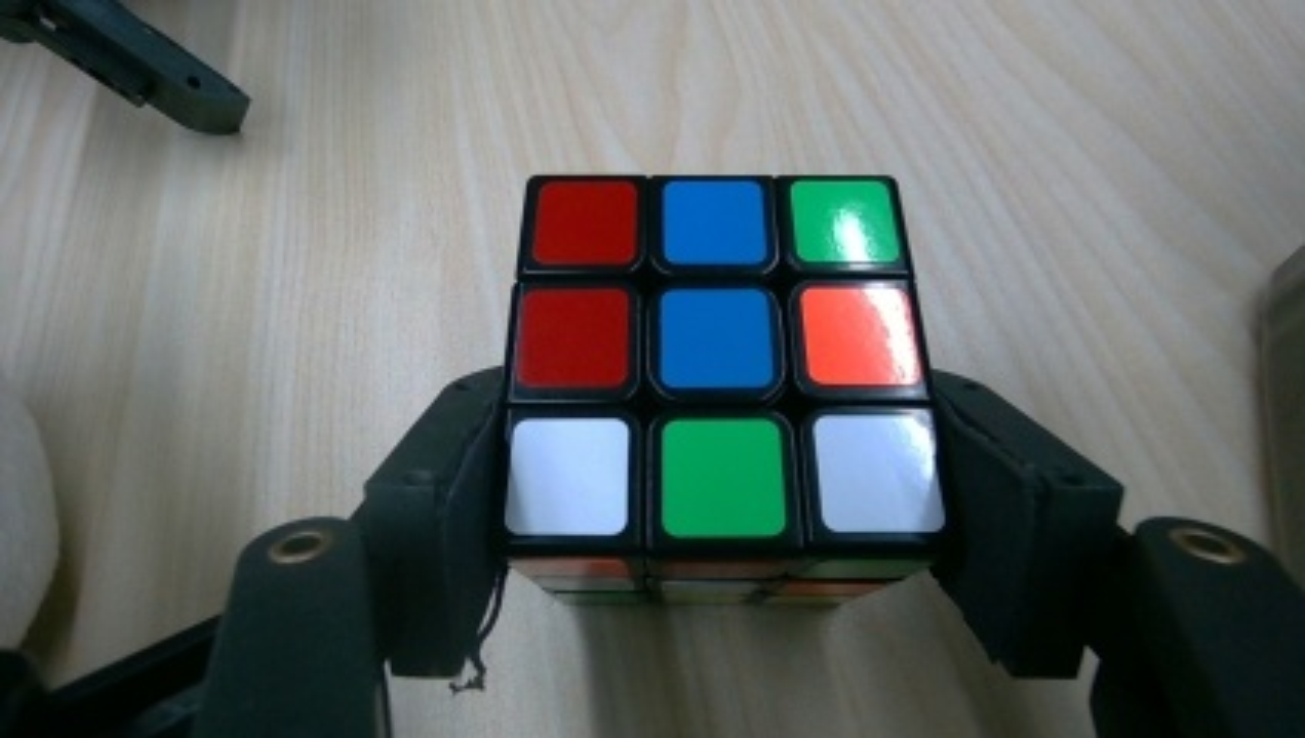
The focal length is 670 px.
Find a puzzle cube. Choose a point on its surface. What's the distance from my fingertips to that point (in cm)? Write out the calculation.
Where the fingertips would meet: pixel (704, 407), depth ≈ 11.2 cm
Puzzle cube: pixel (727, 472), depth ≈ 7.1 cm
Forward = object depth - fingertip depth = 7.1 - 11.2 = -4.1 cm
Right of the fingertips ≈ -0.1 cm
Down from the fingertips ≈ 0.4 cm
Distance = sqrt(forward^2 + right^2 + down^2) = sqrt((-4.1)^2 + (-0.1)^2 + 0.4^2) = 4.1 cm
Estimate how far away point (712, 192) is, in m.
0.09
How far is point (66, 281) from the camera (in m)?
0.17
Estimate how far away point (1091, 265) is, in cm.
15.6
